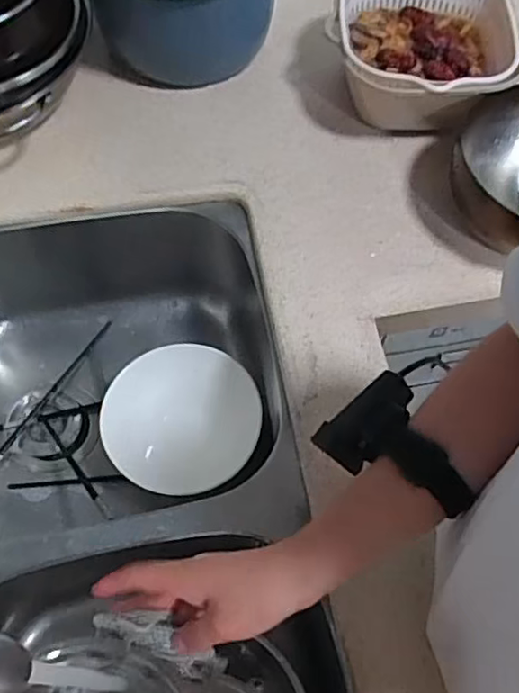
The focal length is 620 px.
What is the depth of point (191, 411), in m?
0.69
